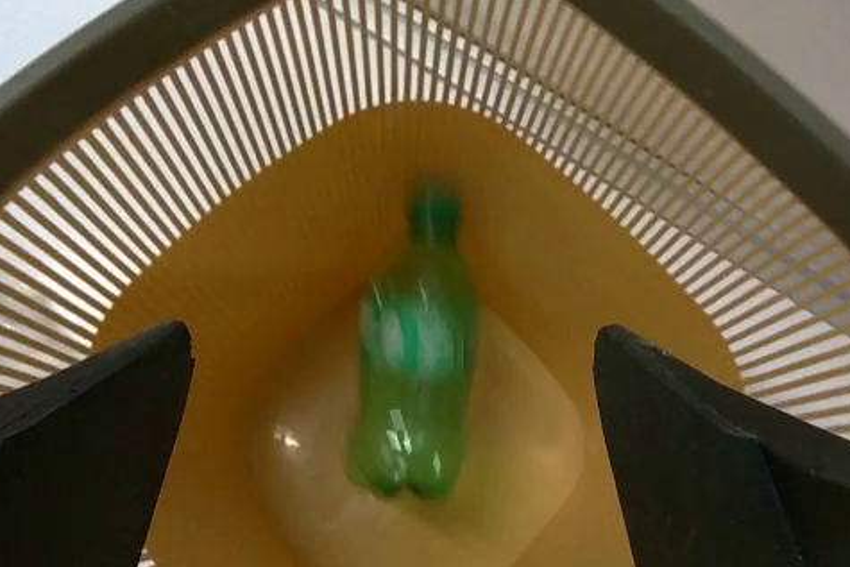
What's the end-to-end length of the green bottle at (423,306)? Use a full sentence. The real-world length of the green bottle at (423,306) comes to approximately 6.5 inches.
gripper aperture needed for the green bottle at (423,306)? Use a full sentence. The width of the green bottle at (423,306) is 2.6 inches.
